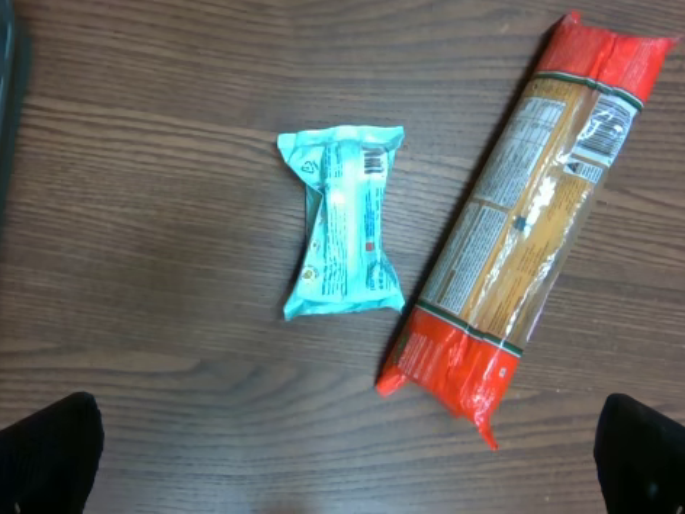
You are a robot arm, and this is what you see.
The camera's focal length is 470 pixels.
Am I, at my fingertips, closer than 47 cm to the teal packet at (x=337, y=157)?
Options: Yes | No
Yes

